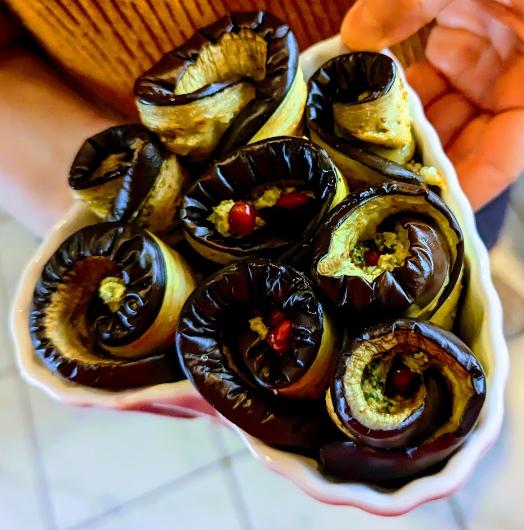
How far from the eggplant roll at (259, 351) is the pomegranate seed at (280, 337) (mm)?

About 10 millimeters.

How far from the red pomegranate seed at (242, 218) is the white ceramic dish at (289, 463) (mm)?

About 73 millimeters.

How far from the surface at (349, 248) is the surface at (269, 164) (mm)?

About 38 millimeters.

